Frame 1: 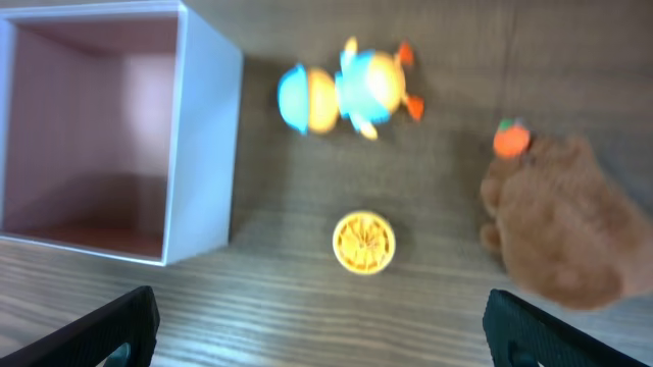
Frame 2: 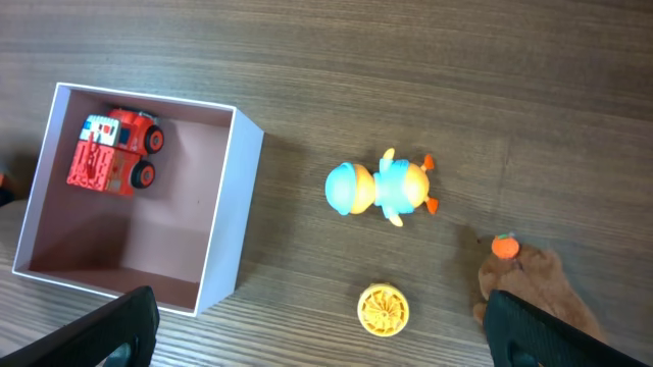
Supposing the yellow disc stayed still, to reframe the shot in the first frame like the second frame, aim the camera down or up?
Up
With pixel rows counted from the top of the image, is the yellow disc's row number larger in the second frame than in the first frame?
Yes
